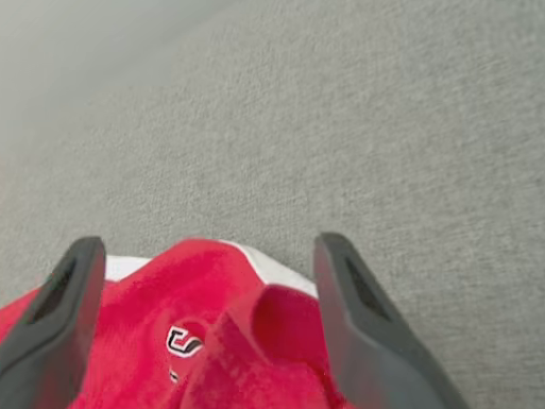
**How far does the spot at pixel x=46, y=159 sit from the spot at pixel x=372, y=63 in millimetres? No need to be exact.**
Best guess: 265 mm.

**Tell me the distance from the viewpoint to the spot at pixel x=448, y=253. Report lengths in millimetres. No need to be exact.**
It's 172 mm away.

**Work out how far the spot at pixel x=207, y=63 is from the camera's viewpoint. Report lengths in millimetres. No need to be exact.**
The camera is 311 mm from the spot at pixel x=207, y=63.

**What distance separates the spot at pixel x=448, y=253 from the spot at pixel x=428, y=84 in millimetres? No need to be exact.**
Roughly 70 mm in a straight line.

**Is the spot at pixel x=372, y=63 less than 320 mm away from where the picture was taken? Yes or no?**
Yes

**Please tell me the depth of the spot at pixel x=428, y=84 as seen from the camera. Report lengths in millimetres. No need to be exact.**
206 mm, roughly.

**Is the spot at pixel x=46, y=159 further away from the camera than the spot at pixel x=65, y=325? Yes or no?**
Yes

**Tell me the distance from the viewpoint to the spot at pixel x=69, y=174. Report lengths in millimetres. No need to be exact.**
343 mm, roughly.

